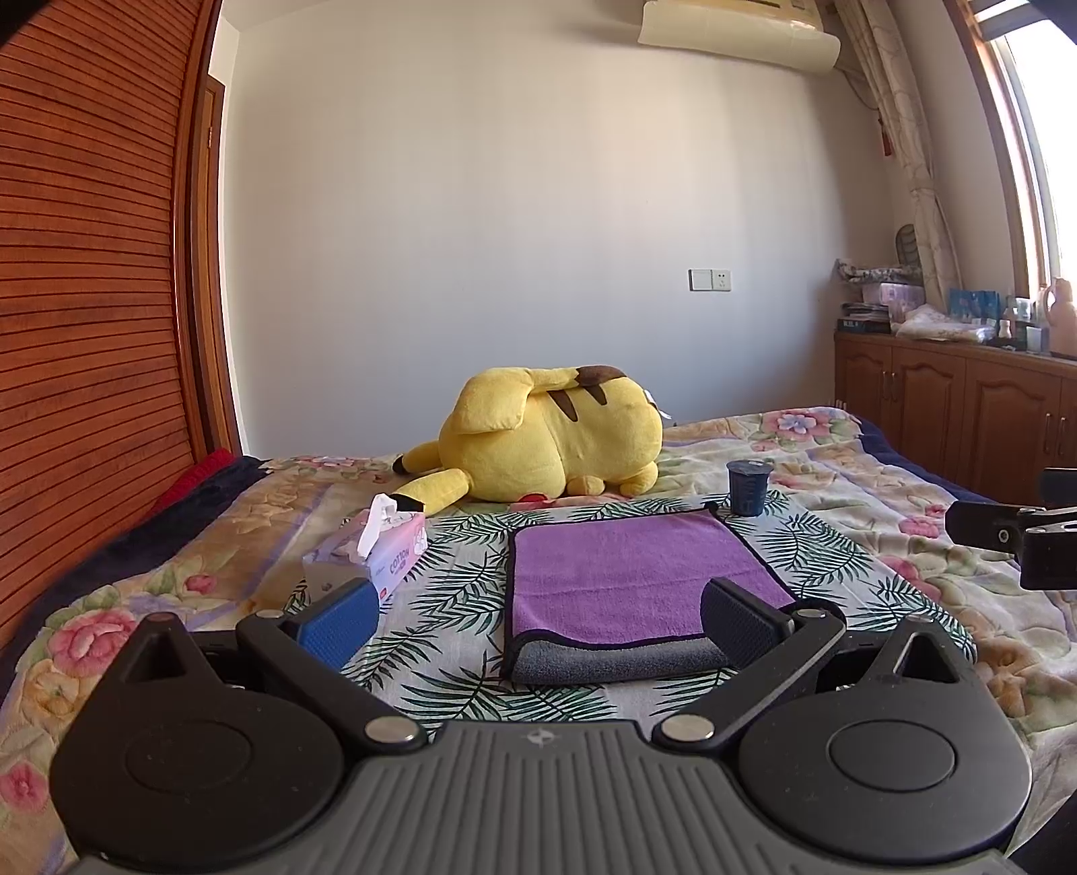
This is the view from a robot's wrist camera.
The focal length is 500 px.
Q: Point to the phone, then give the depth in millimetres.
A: can't see any phone
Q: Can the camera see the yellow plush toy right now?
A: yes
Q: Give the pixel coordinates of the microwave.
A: microwave not visible
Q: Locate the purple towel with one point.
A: 633,571
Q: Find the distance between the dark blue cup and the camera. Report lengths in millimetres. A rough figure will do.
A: 644
